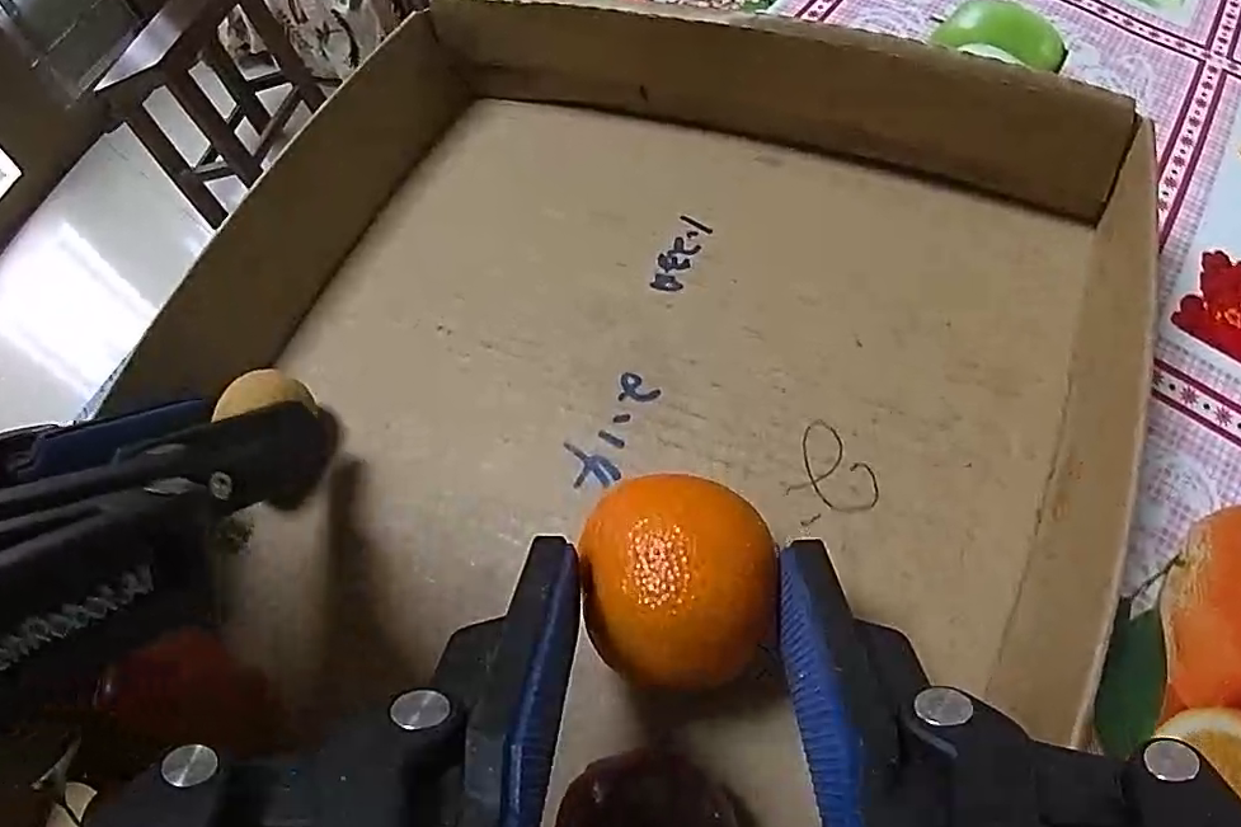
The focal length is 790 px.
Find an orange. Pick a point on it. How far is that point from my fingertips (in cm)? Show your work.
Where the fingertips would meet: pixel (675, 576), depth ≈ 12.9 cm
Orange: pixel (680, 560), depth ≈ 11.4 cm
Forward = object depth − fingertip depth = 11.4 − 12.9 = -1.5 cm
Right of the fingertips ≈ 0.1 cm
Down from the fingertips ≈ -0.7 cm
Straight-line distance = √(forward² + right² + down²) = √((-1.5)² + 0.1² + (-0.7)²) = 1.7 cm
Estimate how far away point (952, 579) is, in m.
0.135
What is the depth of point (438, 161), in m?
0.227
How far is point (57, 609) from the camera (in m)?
0.070
